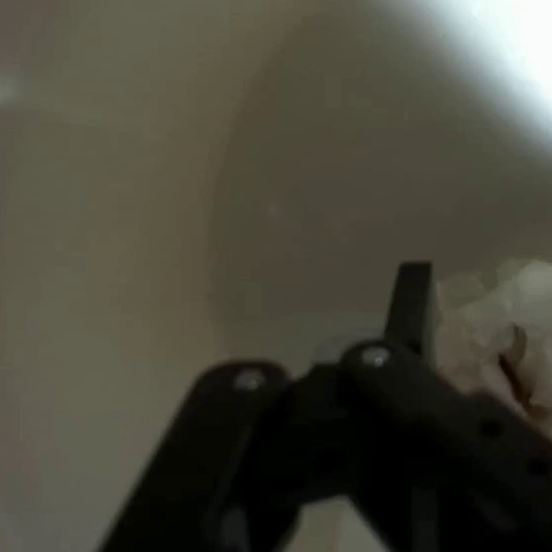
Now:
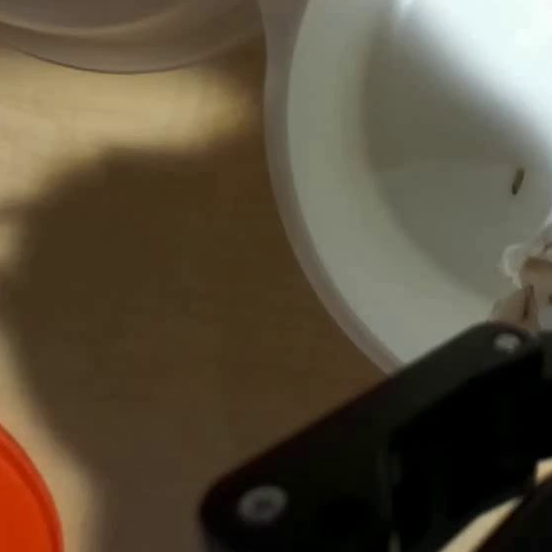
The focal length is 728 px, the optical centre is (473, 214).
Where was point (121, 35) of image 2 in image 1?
out of view
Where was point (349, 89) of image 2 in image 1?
[182, 208]
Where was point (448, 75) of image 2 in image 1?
[339, 191]
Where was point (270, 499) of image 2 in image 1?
on the gripper
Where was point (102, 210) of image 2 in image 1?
out of view
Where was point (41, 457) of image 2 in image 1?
out of view
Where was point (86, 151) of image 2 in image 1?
out of view
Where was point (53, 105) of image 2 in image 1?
out of view
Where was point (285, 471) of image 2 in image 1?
on the gripper
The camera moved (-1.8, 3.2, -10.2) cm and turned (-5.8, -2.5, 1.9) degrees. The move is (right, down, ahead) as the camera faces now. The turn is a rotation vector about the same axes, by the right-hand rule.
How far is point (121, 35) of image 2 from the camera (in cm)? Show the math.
Match in image 1: out of view, so can't triangulate
Depth by eye ≈ 26.7 cm
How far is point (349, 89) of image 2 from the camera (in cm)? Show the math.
Match in image 1: (182, 208)
Lens distortion: small
Corrected for the turn = (182, 208) rotated by (5.8, 2.5, -1.9) degrees = (216, 144)
Parallax in x = 216 - 349 = -133 px
Pixels from centre = 216 - 473 = -257 px
Depth = (focal length · move right - pixels from centre · move ahead) / parallax = (728 · (-1.8) - (-257) · (-10.2)) / (-133) = (-1310.4 - 2621.4) / (-133) = -3931.8 / (-133) = 29.6 cm
